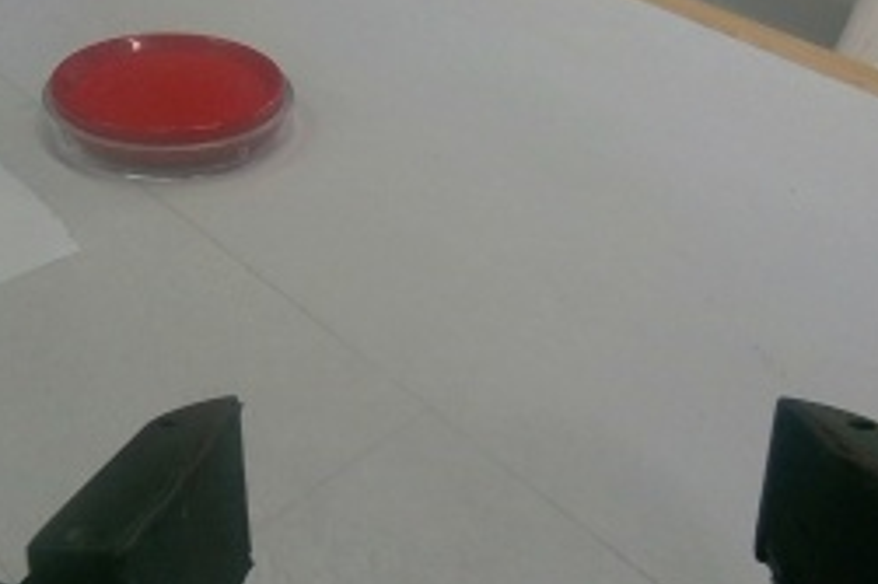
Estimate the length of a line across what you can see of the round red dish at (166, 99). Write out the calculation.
True size ≈ 7.4 cm
Opposite edges: (47, 103), (285, 103)
Size in pixels = 285 - 47 = 238 px
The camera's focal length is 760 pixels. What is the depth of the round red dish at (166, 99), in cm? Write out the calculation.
Depth = focal length · true size / size in pixels = 760 · 7.4 / 238 = 23.6 cm
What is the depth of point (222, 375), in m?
0.183
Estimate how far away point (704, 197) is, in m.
0.264
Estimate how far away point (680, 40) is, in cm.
36.6
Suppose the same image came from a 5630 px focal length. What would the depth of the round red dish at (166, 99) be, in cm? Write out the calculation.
Depth = focal length · true size / size in pixels = 5630 · 7.4 / 238 = 175.1 cm
